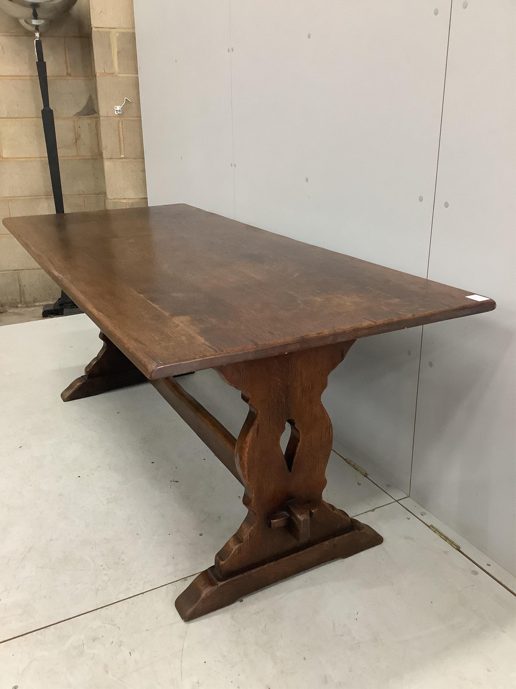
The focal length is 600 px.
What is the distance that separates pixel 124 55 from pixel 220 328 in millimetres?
2676

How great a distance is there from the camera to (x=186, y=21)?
8.46 ft

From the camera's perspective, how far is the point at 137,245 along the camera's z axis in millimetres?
1711

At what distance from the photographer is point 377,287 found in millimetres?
1290

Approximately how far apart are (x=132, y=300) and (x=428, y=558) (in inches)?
35.0

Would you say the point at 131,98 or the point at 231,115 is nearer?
the point at 231,115

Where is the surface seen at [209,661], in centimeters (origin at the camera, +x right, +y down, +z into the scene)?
(-9, 59, 113)

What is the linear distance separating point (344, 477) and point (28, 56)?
9.88 ft

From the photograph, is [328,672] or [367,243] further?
[367,243]

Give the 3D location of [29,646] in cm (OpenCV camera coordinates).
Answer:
(-44, 58, 117)

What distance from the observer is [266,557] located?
1306mm

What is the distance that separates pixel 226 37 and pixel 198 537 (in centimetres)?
181

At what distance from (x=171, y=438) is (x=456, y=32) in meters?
1.38

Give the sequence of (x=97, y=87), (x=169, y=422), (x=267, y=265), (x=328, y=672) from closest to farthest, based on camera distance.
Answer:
(x=328, y=672), (x=267, y=265), (x=169, y=422), (x=97, y=87)

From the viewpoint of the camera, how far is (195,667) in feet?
3.66

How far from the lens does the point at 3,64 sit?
334 cm

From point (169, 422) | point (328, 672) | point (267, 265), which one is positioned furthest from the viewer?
point (169, 422)

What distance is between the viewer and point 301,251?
1.66m

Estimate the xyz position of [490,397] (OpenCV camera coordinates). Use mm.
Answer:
(514, 117, 1331)

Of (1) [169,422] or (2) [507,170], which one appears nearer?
(2) [507,170]

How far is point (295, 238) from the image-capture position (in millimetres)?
2012

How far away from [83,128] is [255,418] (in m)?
2.98

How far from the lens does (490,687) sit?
1.07m
